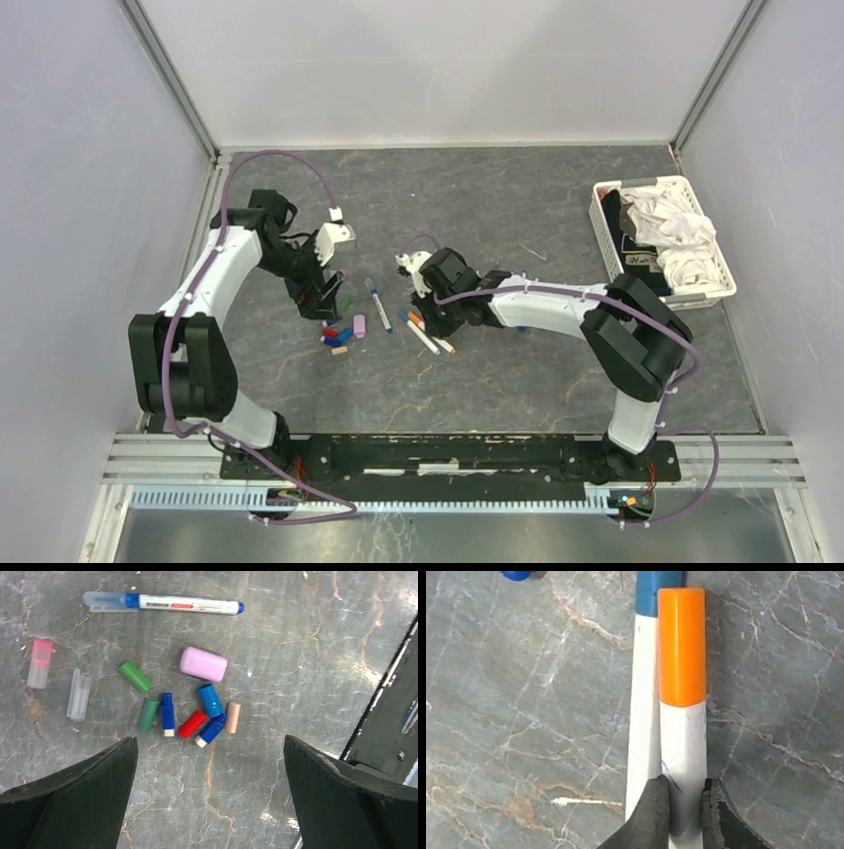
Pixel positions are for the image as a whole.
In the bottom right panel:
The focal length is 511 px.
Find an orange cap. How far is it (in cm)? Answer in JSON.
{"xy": [681, 647], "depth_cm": 12.9}
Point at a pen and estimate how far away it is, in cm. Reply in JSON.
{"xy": [681, 742], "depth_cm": 13.6}
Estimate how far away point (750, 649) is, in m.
0.150
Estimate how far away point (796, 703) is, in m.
0.153
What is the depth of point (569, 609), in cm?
15.5
